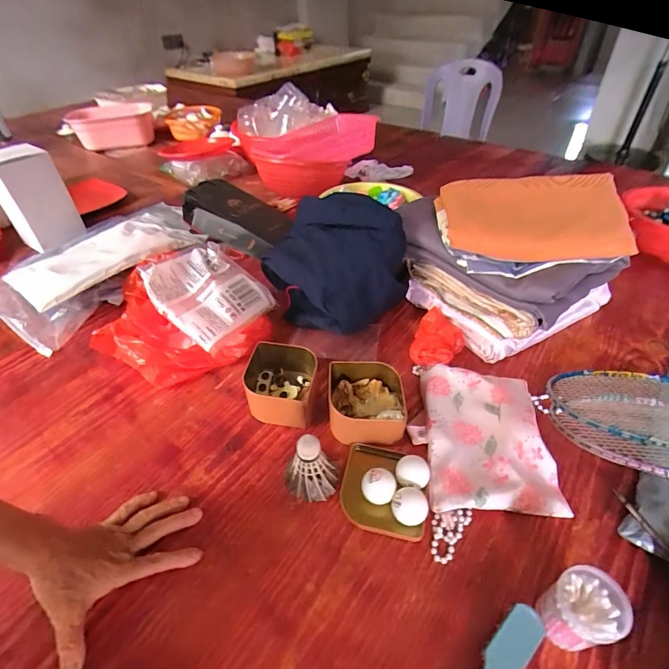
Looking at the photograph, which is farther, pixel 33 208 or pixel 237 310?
pixel 33 208

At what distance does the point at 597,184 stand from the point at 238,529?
28.86 inches

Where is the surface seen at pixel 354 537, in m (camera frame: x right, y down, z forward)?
(0.022, 0.227, 0.438)

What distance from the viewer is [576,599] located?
343 mm

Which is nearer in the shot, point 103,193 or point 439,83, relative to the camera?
point 103,193

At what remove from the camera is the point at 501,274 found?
1.934 feet

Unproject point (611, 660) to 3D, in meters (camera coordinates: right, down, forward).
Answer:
(0.251, 0.296, 0.356)

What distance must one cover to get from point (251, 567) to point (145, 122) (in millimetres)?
1590

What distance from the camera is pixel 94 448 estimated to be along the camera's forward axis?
0.53 metres

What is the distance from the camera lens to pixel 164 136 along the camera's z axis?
5.110 ft

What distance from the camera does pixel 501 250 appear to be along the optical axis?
0.59 m

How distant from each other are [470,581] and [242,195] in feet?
2.69

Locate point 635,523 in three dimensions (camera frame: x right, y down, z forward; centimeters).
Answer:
(32.7, 20.5, 42.6)

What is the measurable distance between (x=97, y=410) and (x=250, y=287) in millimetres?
288

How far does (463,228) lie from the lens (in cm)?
60.6

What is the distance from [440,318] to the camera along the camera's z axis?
2.115ft

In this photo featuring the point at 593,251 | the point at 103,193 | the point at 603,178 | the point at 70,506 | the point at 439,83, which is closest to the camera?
the point at 70,506

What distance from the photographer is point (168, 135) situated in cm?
154.0

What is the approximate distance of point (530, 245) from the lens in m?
0.58

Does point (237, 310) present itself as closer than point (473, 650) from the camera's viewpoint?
No

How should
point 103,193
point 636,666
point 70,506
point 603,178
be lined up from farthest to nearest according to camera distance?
point 103,193 > point 603,178 > point 70,506 > point 636,666

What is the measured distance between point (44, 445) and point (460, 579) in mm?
546

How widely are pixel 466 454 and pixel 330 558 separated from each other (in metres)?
0.20
